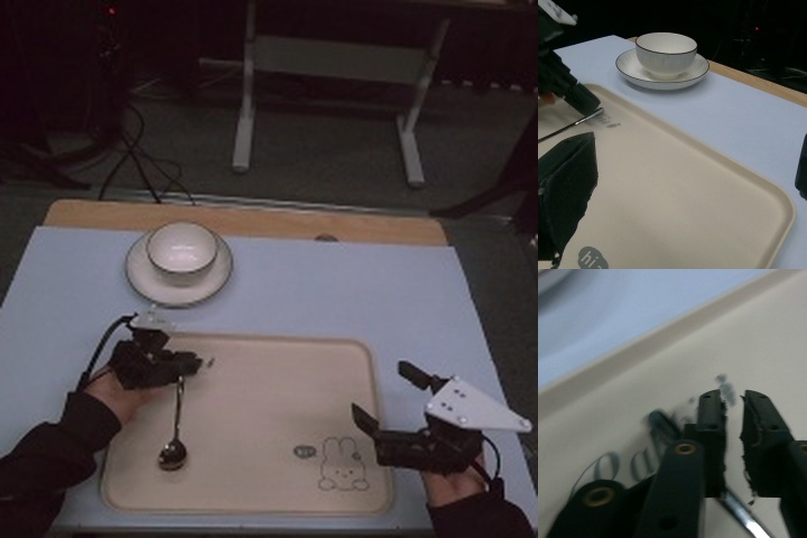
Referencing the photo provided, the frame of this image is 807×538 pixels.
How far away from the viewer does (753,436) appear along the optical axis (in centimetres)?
8.0

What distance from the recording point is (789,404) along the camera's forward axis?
13.7cm

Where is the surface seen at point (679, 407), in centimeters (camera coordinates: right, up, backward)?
(0.4, -0.2, -12.8)

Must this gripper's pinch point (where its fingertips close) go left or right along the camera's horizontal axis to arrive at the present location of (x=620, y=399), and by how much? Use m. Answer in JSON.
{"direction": "left", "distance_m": 0.052}

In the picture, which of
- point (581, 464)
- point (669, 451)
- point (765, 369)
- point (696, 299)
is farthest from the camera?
point (696, 299)

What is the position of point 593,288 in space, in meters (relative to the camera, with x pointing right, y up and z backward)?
(-0.049, 0.072, -0.161)

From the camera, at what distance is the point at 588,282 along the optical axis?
16.2cm

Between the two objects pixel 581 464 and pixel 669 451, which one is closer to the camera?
pixel 669 451

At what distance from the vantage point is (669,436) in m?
0.12

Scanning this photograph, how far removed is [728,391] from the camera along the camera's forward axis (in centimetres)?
13.6

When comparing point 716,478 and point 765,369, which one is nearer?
point 716,478

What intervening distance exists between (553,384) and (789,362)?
135mm

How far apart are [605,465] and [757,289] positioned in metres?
0.15

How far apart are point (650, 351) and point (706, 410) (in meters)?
0.06

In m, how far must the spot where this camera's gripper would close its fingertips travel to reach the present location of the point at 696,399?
0.03

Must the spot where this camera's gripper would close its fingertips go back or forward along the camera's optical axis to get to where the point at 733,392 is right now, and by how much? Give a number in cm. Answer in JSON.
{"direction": "forward", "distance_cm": 2.5}

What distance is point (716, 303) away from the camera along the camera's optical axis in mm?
152

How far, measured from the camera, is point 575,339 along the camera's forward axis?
0.14 metres

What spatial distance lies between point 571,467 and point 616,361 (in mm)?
54

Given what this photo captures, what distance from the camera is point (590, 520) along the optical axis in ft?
0.18

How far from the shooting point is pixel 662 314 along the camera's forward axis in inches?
6.26

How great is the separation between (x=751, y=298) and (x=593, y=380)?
123 mm

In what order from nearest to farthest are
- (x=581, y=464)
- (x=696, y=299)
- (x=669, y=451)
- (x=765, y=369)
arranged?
(x=669, y=451), (x=581, y=464), (x=765, y=369), (x=696, y=299)

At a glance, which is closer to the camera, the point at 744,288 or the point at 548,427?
the point at 548,427

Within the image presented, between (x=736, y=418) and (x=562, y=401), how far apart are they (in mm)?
86

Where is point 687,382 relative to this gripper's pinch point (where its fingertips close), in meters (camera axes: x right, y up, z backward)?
(-0.018, 0.019, -0.025)

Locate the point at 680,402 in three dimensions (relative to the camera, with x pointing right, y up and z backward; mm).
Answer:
(5, 0, -129)
